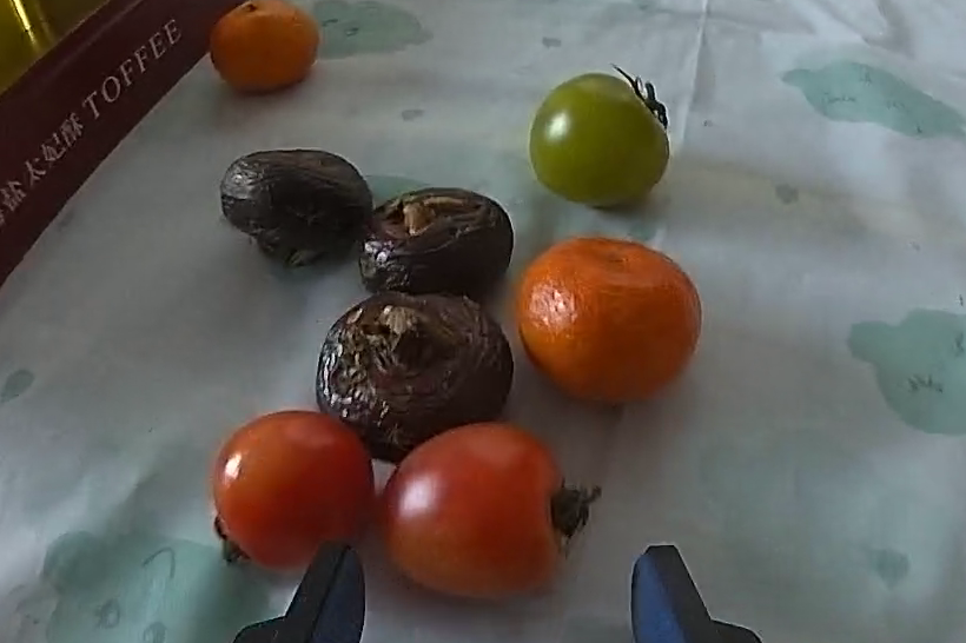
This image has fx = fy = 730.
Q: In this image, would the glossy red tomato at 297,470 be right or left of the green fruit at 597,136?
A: left
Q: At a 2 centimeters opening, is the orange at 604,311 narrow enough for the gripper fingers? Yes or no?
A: no
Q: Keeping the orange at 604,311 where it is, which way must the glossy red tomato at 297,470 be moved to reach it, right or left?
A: right
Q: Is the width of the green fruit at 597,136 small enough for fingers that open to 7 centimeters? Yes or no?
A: yes
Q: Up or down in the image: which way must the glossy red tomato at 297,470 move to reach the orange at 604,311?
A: up
